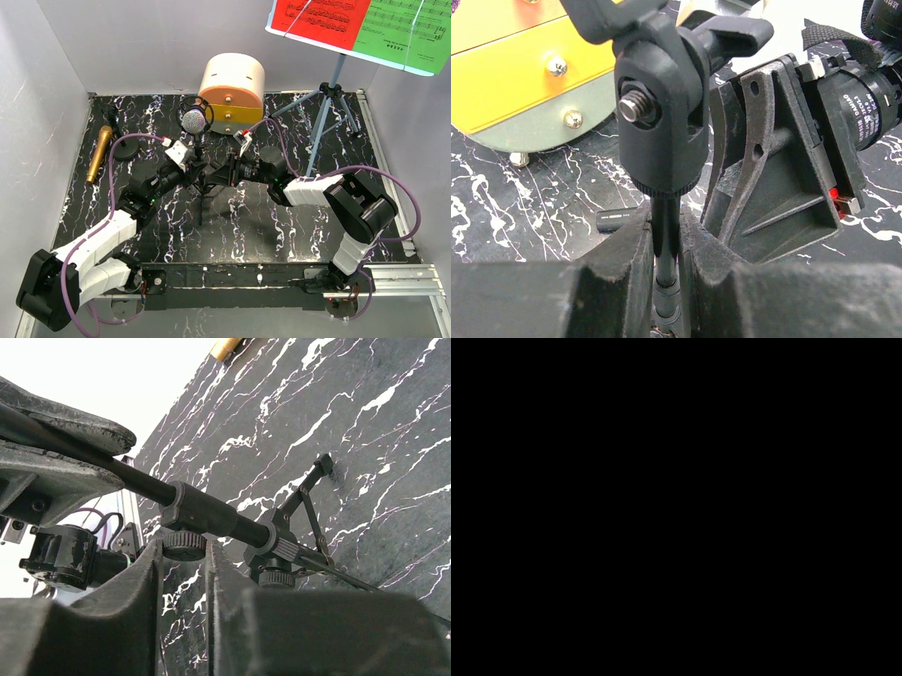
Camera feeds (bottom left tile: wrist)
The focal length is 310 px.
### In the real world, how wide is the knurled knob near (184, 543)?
approx. 1.9 centimeters

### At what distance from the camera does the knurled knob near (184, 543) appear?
approx. 13.7 centimeters

